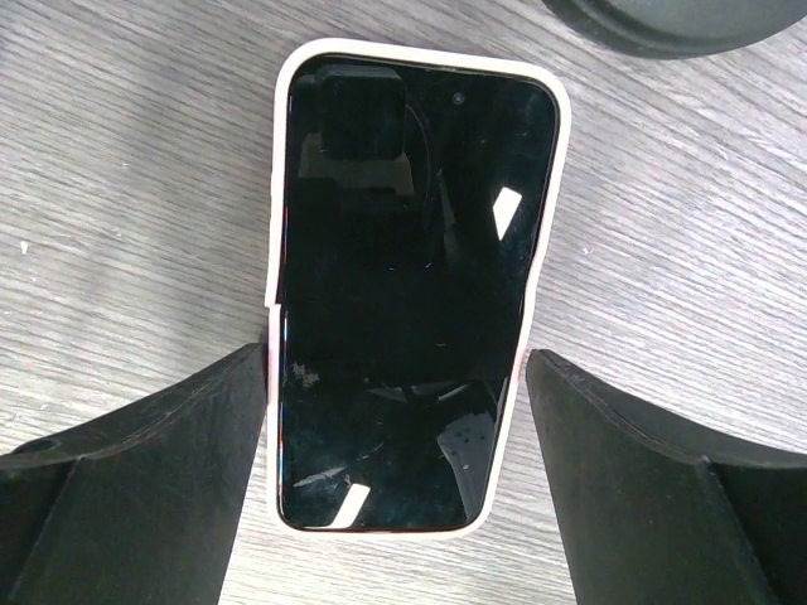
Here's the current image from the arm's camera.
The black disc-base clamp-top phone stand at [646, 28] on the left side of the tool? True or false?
False

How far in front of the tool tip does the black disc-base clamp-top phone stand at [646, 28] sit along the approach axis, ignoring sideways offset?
0.05 metres

